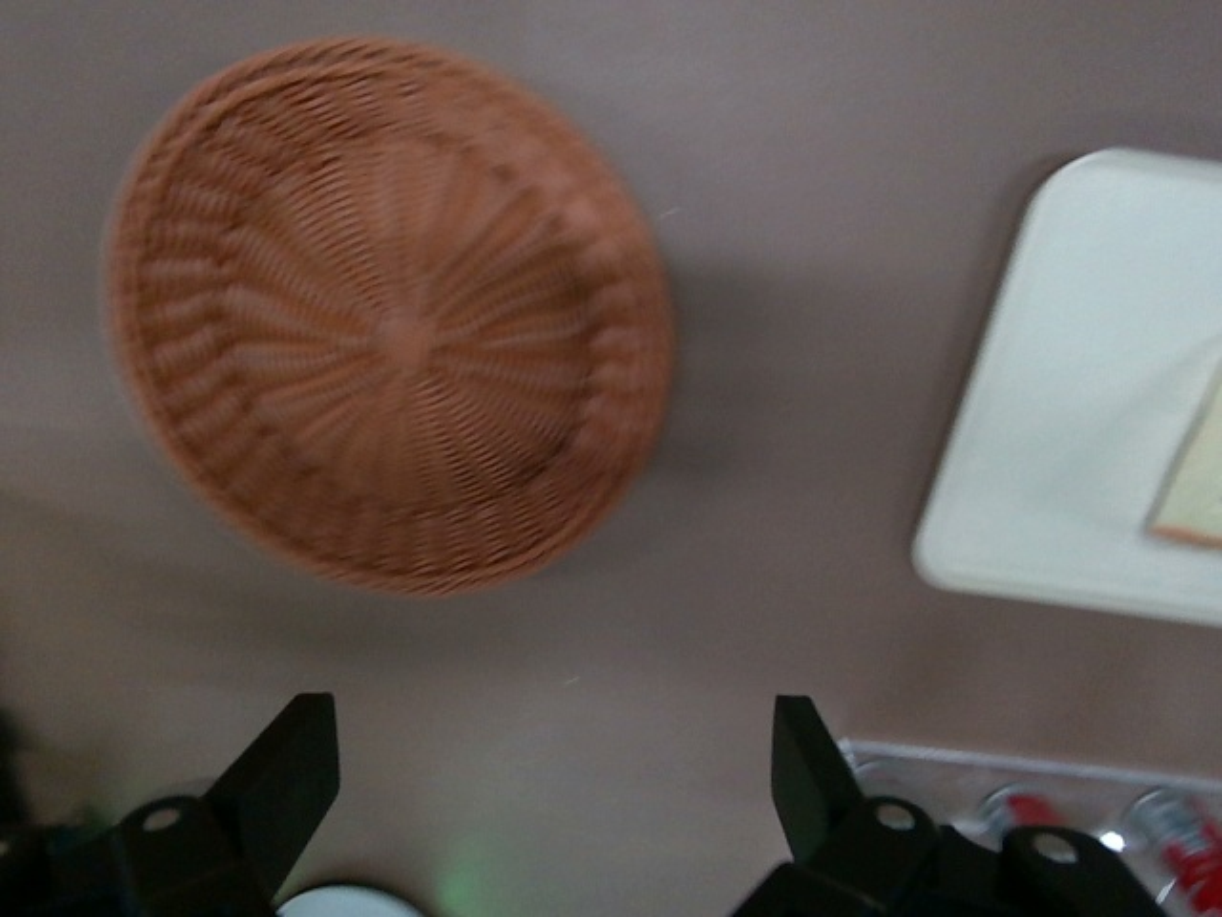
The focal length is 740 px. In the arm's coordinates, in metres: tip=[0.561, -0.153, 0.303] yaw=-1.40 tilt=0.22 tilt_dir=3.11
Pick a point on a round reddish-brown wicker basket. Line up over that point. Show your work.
Round reddish-brown wicker basket: at (392, 306)
Going straight down, the gripper lands at: (613, 382)
Gap right in the picture ≈ -0.126 m
Gap up in the picture ≈ 0.038 m
Picture right, in the arm's axes = (cos(yaw), sin(yaw)) = (cos(-1.40), sin(-1.40)) = (0.170, -0.985)
Picture up, in the arm's axes = (-sin(yaw), cos(yaw)) = (0.985, 0.170)
Move = gap right * picture right + gap up * picture up = -0.126 * (0.170, -0.985) + 0.038 * (0.985, 0.170) = (0.016, 0.131) m
New position = tip + move = (0.561, -0.153) + (0.016, 0.131) = (0.577, -0.022) m
Distance to move = sqrt(0.016^2 + 0.131^2) = 0.132 m
Lined up already (within 0.02 m)? 0.132 >= 0.02, so no
